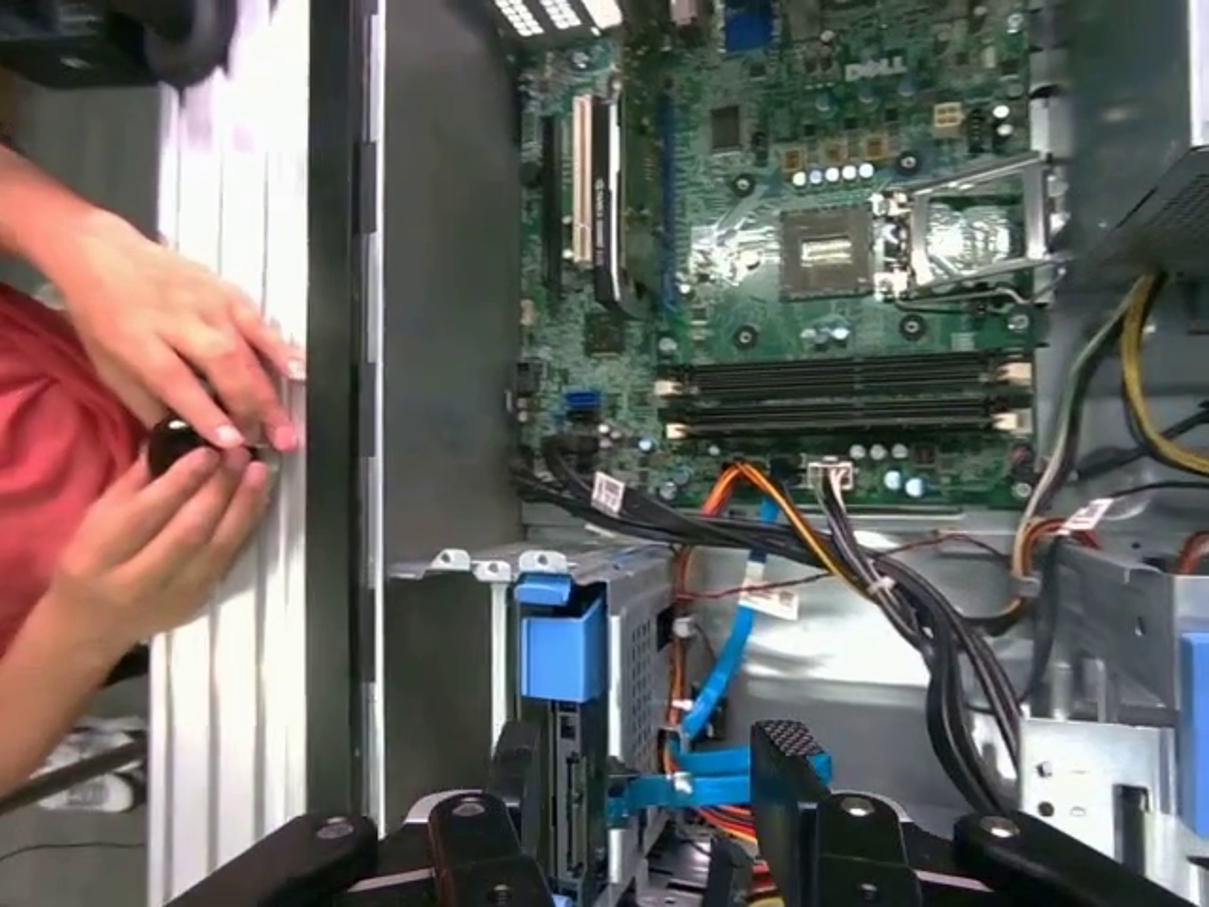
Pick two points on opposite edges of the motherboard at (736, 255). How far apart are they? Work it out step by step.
Physical size ≈ 24.4 cm
Endpoints: (522, 255), (1038, 255)
Apparent size = 1038 − 522 = 516 px
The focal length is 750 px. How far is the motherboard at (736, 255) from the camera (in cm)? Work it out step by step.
Depth = focal length × physical size / apparent size = 750 × 24.4 / 516 = 35.5 cm
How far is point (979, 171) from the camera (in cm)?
31.2
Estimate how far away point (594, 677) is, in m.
0.243
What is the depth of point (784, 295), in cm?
35.5
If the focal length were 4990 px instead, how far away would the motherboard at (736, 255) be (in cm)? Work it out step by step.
Depth = focal length × physical size / apparent size = 4990 × 24.4 / 516 = 236.0 cm
